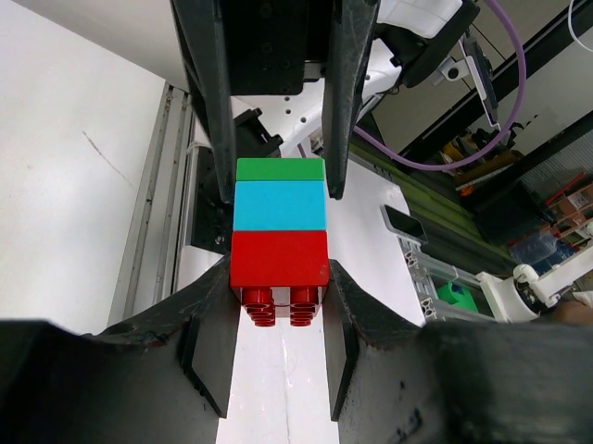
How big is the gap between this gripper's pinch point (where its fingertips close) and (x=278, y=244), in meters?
0.029

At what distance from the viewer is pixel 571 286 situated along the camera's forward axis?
0.972m

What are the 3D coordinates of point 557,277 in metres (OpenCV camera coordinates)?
(0.661, 0.131, 0.911)

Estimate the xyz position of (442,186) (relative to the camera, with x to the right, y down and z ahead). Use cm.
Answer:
(177.2, -47.4, 440.3)

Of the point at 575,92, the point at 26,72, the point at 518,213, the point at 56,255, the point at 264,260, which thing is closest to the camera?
the point at 264,260

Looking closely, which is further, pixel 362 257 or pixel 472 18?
pixel 362 257

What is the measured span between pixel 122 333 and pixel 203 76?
0.107m

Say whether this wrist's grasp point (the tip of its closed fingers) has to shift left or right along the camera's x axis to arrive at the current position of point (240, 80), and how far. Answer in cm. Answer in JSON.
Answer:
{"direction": "left", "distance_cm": 2.3}

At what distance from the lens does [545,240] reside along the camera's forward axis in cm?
393.5

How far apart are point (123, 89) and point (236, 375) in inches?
18.48

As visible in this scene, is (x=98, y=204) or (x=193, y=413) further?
(x=98, y=204)

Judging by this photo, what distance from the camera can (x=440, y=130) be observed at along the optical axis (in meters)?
3.633

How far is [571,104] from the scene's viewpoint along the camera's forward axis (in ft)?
11.375

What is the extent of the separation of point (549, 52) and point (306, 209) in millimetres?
3865

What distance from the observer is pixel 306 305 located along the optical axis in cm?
12.6

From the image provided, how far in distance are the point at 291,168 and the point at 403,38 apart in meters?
0.415

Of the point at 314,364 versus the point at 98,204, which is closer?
the point at 98,204

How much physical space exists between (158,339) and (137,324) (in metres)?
0.018

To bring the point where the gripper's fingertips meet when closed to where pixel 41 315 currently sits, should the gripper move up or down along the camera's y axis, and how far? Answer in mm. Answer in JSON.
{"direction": "down", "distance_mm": 68}

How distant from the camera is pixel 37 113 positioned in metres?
0.454

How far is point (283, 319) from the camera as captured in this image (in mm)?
509

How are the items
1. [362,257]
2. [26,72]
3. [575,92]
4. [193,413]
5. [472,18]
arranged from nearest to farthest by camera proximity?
1. [193,413]
2. [472,18]
3. [26,72]
4. [362,257]
5. [575,92]

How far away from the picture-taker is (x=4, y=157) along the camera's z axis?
0.397 meters

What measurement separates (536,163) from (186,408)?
15.417 ft

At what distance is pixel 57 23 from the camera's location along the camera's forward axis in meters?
0.583

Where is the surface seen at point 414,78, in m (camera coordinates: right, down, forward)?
(0.159, -0.198, 0.486)

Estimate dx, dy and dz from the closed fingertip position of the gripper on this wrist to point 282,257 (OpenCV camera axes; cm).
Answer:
(0.1, -0.6, -2.9)
